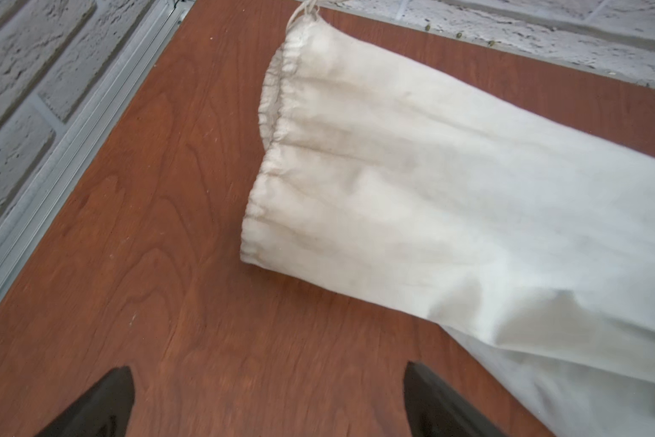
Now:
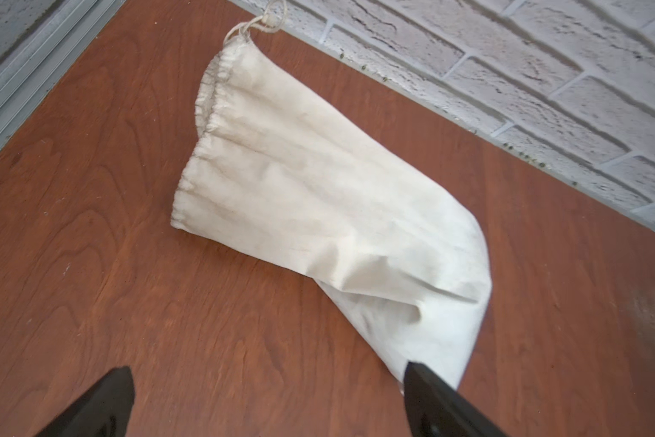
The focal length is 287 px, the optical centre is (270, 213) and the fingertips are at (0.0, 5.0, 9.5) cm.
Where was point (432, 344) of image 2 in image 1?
out of view
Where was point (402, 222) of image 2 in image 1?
[605, 236]
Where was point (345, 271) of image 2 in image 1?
[496, 315]
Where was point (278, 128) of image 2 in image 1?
[369, 120]
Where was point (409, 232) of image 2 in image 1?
[621, 251]
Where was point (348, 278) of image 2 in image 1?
[504, 326]
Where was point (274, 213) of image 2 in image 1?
[374, 236]
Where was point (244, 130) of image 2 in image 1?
[321, 131]
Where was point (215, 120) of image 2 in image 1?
[283, 126]
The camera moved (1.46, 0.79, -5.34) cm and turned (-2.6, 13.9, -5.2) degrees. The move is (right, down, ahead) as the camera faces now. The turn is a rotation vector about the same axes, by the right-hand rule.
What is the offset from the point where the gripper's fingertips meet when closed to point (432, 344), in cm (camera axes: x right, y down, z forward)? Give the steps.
In image 1: out of view, so can't triangulate
Estimated depth: about 21.0 cm
Right of the camera: about 11.9 cm
Down from the camera: about 9.0 cm
Offset = (right, down, depth) - fingertips = (11.9, 9.0, 21.0) - (0.0, 5.0, 9.5) = (11.9, 4.0, 11.5) cm
Would the fingertips close on that exact spot? no
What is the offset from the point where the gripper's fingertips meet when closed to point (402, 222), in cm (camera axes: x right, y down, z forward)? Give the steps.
In image 1: (605, 236)
Lens distortion: small
With the camera's turn undone = (605, 236) rotated by (2.6, -13.9, 5.2) degrees = (472, 241)
Disparity in x = 472 - 402 = 70 px
Pixels from centre = 472 - 270 = 202 px
Depth = (focal length * move right - pixels from centre * move ahead) / disparity = (287 * 1.46 - 202 * (-5.34)) / 70 = (419.02 - (-1078.68)) / 70 = 1497.7 / 70 = 21.4 cm
Right of the camera = (x - centre x) * depth / focal length = (402 - 270) * 21.4 / 287 = 9.8 cm
Down from the camera = (y - centre y) * depth / focal length = (222 - 213) * 21.4 / 287 = 0.7 cm
Offset = (right, down, depth) - fingertips = (9.8, 0.7, 21.4) - (0.0, 5.0, 9.5) = (9.8, -4.3, 11.9) cm
Would the fingertips close on that exact spot? no
